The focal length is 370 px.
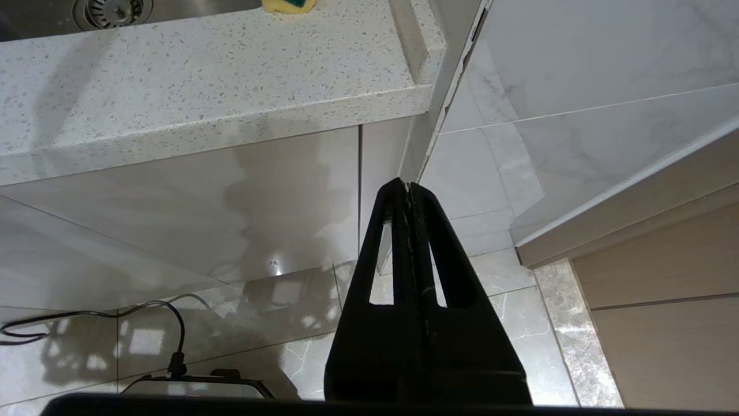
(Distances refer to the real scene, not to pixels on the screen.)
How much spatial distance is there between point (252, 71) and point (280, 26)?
0.158 ft

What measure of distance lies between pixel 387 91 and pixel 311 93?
0.194 feet

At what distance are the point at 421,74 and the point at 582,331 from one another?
3.871ft

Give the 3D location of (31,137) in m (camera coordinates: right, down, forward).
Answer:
(-0.244, -0.051, 0.266)

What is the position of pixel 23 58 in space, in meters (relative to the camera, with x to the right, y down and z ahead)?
(-0.266, -0.115, 0.286)

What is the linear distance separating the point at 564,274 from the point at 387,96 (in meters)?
1.144

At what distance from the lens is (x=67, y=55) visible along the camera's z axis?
0.947ft

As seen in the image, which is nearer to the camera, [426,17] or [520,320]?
[426,17]

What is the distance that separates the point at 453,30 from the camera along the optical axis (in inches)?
9.75

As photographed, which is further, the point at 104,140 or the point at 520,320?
the point at 520,320

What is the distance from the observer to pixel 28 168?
11.04 inches

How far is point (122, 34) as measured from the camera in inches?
11.69

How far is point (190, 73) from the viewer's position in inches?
11.38

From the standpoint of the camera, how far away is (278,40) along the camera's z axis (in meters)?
0.302

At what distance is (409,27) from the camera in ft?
0.936

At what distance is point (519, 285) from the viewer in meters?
1.188
